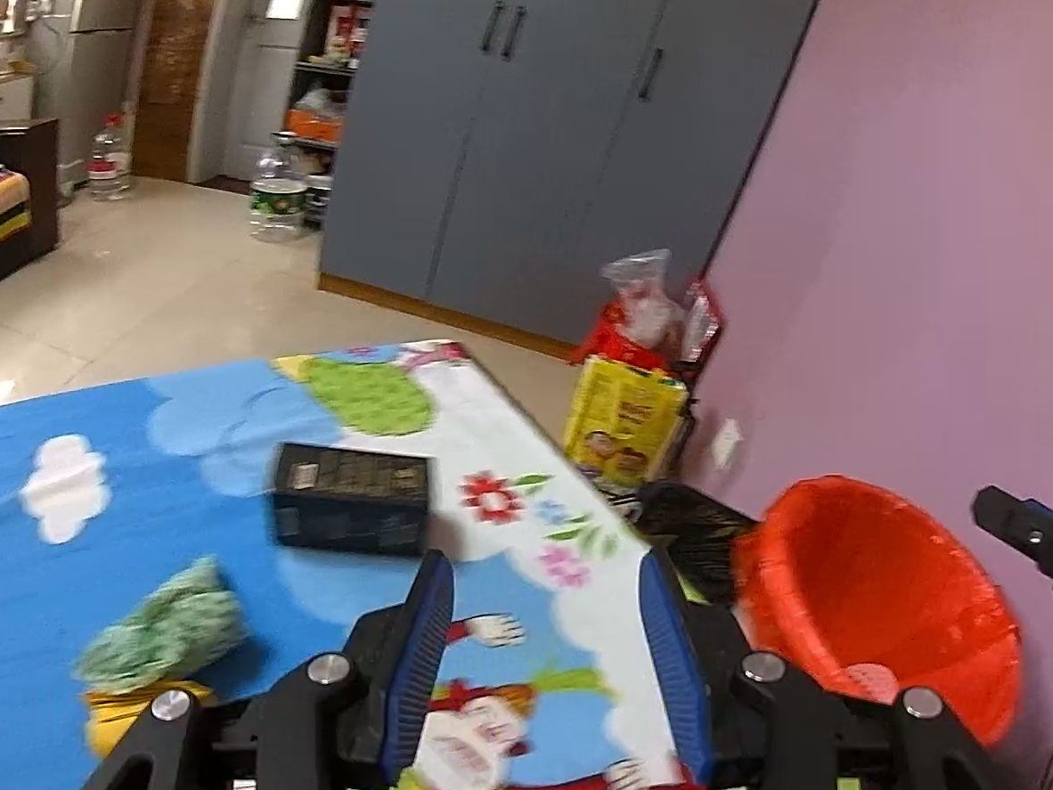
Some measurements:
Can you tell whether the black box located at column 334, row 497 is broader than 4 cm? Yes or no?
Yes
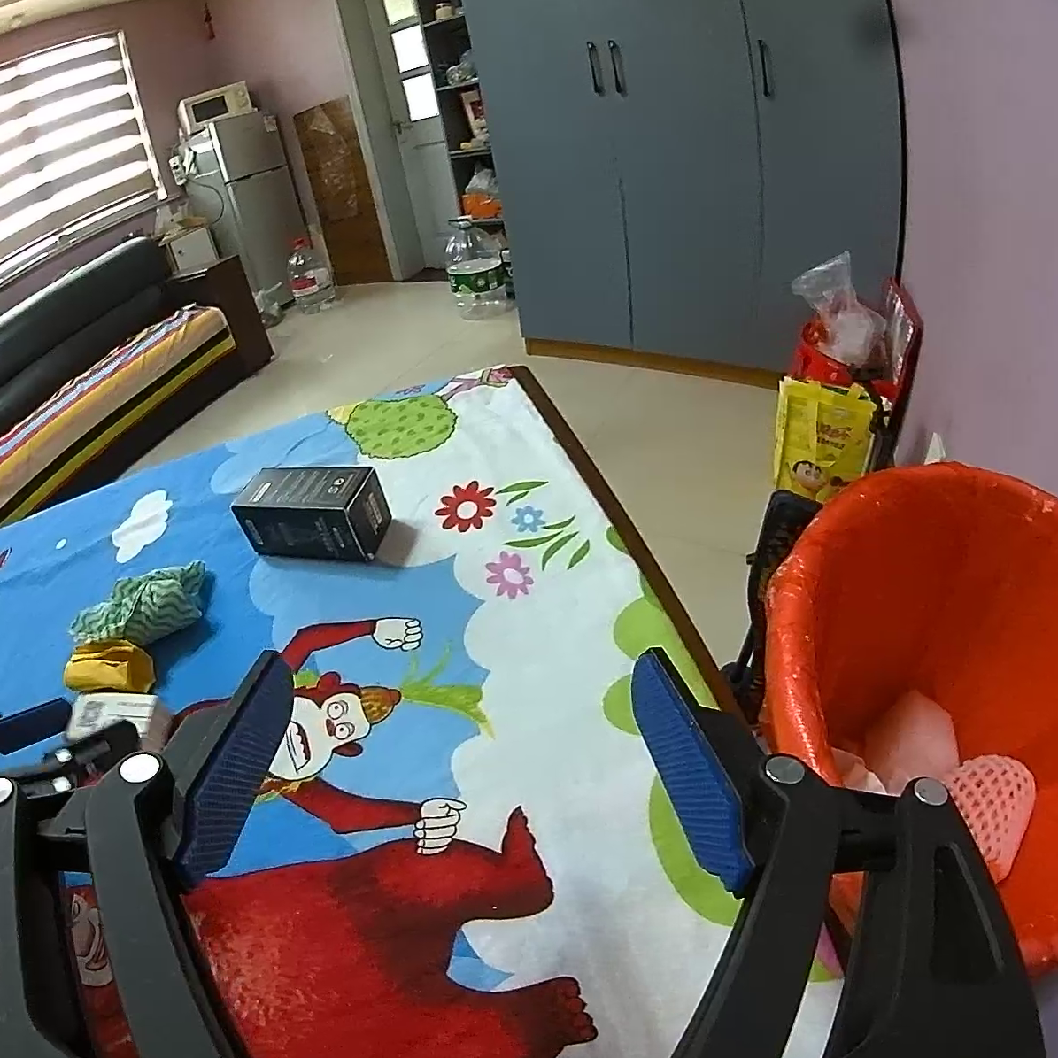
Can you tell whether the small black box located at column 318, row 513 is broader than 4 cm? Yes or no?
Yes
